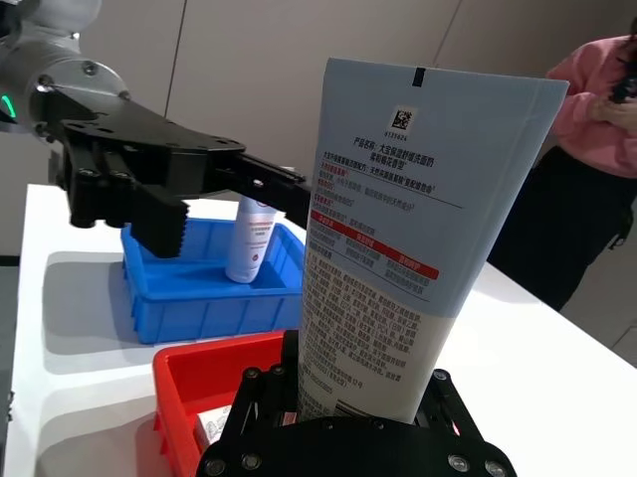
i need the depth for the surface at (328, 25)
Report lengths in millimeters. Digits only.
1421
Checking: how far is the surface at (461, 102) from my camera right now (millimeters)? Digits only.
80
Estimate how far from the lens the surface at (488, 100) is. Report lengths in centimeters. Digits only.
7.7
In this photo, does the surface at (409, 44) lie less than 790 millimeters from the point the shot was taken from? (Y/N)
N
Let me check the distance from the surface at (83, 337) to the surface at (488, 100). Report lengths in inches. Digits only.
17.7
